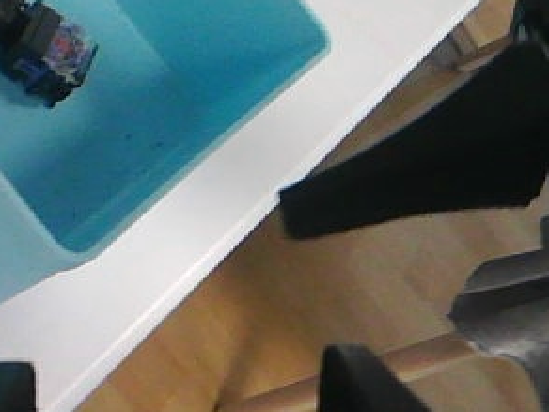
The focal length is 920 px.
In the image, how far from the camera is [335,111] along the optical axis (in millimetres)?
657

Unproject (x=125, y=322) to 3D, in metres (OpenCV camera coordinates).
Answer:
(-0.076, 0.059, 0.464)

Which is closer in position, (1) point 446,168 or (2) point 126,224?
(1) point 446,168

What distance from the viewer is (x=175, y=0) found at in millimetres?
535

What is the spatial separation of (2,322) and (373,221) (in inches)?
9.73

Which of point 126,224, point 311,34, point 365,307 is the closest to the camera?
point 126,224

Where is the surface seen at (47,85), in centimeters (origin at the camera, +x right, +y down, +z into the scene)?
(-11.7, -6.2, 46.7)

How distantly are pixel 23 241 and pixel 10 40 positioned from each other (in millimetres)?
164

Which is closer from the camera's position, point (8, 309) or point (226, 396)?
point (8, 309)

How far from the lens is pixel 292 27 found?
510 millimetres

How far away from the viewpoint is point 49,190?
0.459 m

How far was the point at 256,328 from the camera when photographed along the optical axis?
5.419ft

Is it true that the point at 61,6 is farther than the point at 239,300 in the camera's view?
No

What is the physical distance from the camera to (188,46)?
54.5 cm

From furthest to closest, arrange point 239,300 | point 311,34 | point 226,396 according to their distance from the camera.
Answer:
point 239,300 > point 226,396 > point 311,34

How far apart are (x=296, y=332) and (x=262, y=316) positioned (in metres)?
0.082

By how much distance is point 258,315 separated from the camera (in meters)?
1.667

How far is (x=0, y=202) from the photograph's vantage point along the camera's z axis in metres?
0.325

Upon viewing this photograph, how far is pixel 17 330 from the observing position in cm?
42.0

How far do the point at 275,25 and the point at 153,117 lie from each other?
8.8 cm

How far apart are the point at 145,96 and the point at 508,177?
1.128ft

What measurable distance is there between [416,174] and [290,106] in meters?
0.413

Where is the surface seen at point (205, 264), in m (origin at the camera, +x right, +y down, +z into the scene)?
(-0.039, 0.033, 0.523)
